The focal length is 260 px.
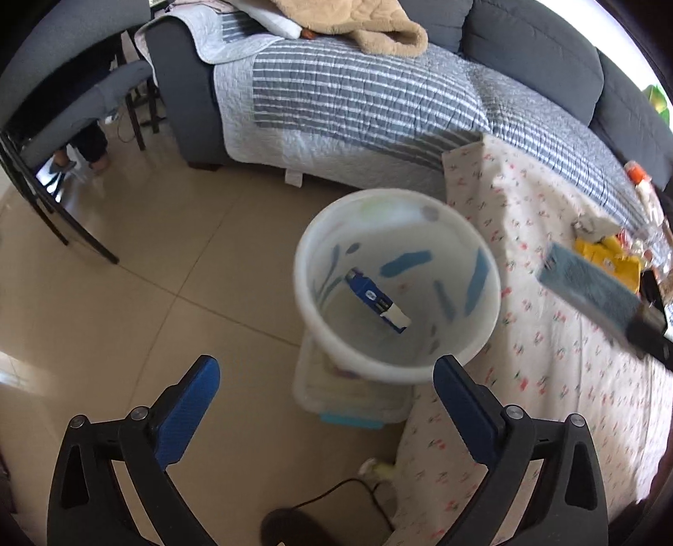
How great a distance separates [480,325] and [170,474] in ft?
1.92

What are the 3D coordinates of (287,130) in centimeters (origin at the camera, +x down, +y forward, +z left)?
(-29.6, 47.3, 9.8)

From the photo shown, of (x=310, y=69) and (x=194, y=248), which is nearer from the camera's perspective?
(x=310, y=69)

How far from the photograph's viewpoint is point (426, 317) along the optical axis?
343mm

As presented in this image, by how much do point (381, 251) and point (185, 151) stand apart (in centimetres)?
69.2

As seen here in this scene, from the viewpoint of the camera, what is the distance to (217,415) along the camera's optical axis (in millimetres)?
395

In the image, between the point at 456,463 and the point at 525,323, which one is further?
the point at 525,323

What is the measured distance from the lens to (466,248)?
24.0 cm

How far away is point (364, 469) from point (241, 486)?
231mm

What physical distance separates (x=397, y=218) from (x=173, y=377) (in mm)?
494

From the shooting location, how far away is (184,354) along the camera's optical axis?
17.39 inches

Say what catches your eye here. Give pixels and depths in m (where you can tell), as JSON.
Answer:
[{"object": "floral-clothed table", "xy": [539, 362], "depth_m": 0.167}, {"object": "striped quilt", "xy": [357, 96], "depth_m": 0.377}, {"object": "clear plastic box", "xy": [348, 395]}, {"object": "white bin", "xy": [303, 294], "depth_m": 0.200}, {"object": "black cable", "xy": [351, 479]}]

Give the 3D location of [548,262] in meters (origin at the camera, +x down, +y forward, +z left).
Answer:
(-0.015, 0.221, -0.240)

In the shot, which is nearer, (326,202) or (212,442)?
(212,442)

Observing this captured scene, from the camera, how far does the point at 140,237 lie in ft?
1.85

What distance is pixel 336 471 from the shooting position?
36.8 centimetres

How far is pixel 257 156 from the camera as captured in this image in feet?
1.81

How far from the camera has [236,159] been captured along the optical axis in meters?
0.57
